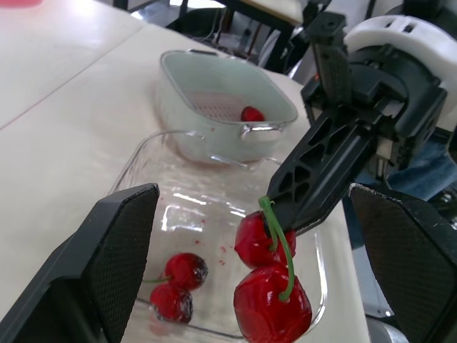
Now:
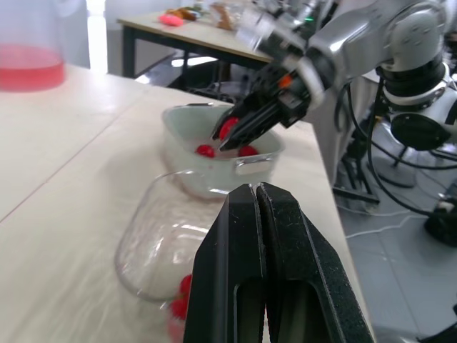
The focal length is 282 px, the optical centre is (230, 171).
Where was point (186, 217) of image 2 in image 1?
[178, 184]
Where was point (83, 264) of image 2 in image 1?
[52, 230]
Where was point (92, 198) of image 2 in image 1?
[68, 149]
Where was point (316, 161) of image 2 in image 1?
hidden
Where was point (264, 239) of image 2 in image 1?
on the gripper
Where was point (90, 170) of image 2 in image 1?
[67, 115]
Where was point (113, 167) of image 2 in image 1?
[96, 115]
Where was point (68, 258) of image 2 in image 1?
[34, 222]
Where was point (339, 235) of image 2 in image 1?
[343, 219]
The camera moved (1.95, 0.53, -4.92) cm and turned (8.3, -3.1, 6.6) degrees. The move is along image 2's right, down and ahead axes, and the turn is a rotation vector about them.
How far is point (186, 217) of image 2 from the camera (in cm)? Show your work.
In image 1: (178, 184)
Lens distortion: small
Corrected for the turn = (178, 184) rotated by (-8.3, 3.1, -6.6) degrees = (197, 230)
Shift in y = 230 - 217 = 13 px
Pixels from centre = 230 - 171 = 59 px
Depth = (focal length * move down - pixels from centre * move ahead) / shift = (282 * 0.53 - 59 * (-4.92)) / 13 = (149.46 - (-290.28)) / 13 = 439.74 / 13 = 33.8 cm
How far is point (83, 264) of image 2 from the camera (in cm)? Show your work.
In image 1: (52, 230)
Lens distortion: small
Corrected for the turn = (52, 230) rotated by (-8.3, 3.1, -6.6) degrees = (75, 291)
Shift in y = 291 - 264 = 27 px
Pixels from centre = 291 - 171 = 120 px
Depth = (focal length * move down - pixels from centre * move ahead) / shift = (282 * 0.53 - 120 * (-4.92)) / 27 = (149.46 - (-590.4)) / 27 = 739.86 / 27 = 27.4 cm
